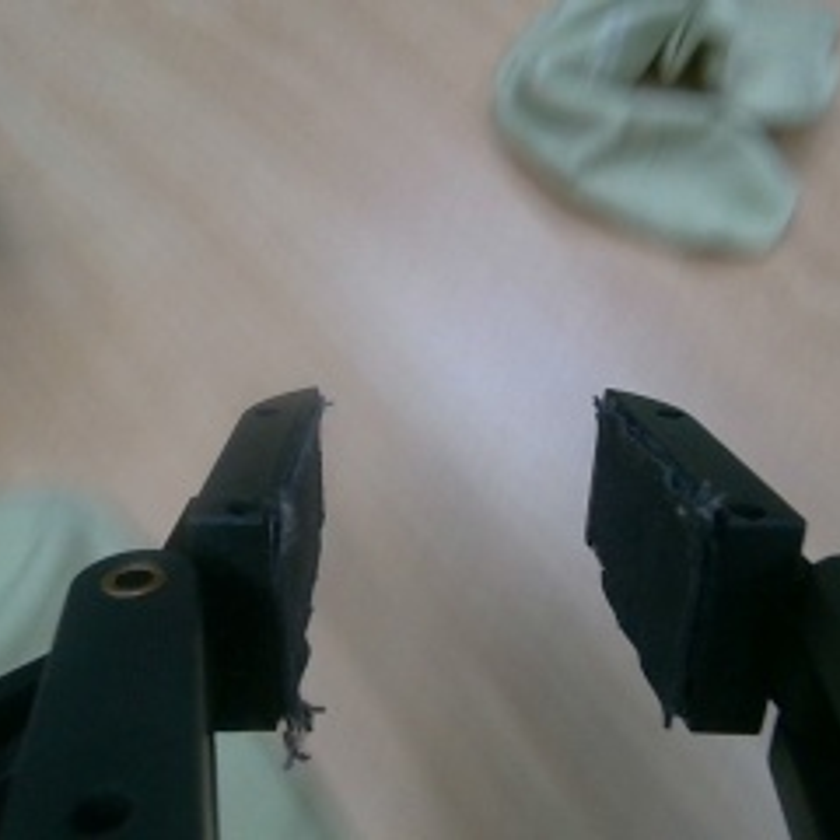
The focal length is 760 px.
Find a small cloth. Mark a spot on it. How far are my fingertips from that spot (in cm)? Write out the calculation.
Where the fingertips would meet: pixel (443, 463), depth ≈ 11.2 cm
Small cloth: pixel (649, 85), depth ≈ 20.1 cm
Ahead = object depth - fingertip depth = 20.1 - 11.2 = 8.9 cm
Right of the fingertips ≈ 6.2 cm
Down from the fingertips ≈ -9.5 cm
Straight-line distance = √(ahead² + right² + down²) = √(8.9² + 6.2² + (-9.5)²) = 14.4 cm
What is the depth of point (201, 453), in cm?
18.8
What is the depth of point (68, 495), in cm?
18.6
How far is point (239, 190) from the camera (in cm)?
22.3
